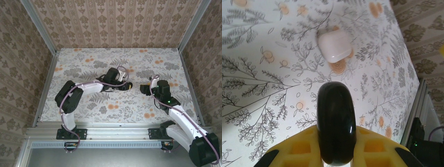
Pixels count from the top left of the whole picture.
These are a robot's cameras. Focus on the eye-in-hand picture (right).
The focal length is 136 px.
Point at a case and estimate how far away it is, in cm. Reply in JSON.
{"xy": [334, 45], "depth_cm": 19.8}
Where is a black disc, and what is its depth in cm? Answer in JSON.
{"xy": [335, 121], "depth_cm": 6.7}
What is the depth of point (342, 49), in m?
0.21
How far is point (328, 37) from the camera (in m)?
0.20
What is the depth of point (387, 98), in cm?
32.1
